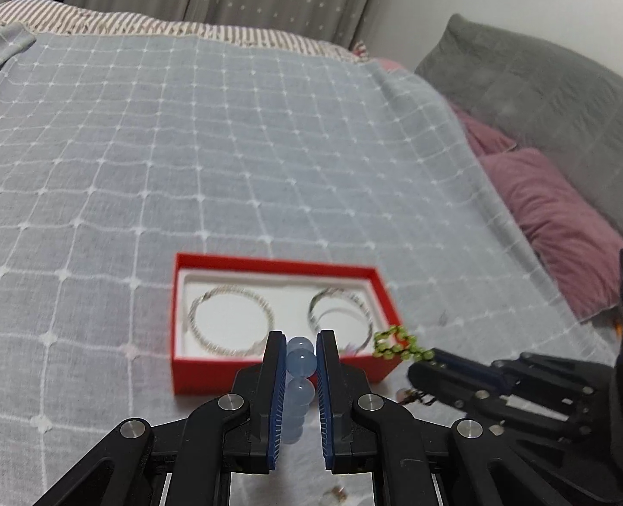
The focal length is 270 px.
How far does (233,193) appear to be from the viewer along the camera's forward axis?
1.276 ft

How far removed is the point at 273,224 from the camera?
373mm

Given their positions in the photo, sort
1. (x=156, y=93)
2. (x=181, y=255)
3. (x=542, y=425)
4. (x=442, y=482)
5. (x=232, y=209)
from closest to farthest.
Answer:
(x=442, y=482) < (x=542, y=425) < (x=181, y=255) < (x=232, y=209) < (x=156, y=93)

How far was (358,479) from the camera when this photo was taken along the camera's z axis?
189 mm

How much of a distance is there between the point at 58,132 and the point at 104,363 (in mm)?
407

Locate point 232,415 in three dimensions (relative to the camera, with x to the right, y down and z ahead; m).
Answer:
(-0.020, 0.042, 0.071)

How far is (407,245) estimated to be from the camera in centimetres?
43.7

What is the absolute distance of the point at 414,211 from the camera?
518mm

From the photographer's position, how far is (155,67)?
534mm

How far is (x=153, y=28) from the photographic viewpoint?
0.55m

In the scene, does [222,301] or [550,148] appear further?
[550,148]

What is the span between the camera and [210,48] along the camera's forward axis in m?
0.61

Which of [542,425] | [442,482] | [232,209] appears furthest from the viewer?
[232,209]

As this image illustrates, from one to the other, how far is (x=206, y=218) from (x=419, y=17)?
7.137 ft

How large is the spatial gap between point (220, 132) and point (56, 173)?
29.3 cm

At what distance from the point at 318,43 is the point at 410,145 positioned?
0.43m

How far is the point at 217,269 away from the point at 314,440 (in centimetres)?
15.6

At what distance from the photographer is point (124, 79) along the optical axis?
491 mm

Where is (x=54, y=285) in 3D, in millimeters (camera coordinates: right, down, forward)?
(-228, 29, 203)

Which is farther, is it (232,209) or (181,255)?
(232,209)

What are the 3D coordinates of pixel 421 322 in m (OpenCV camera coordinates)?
(0.126, 0.079, 0.334)

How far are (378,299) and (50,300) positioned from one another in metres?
0.30
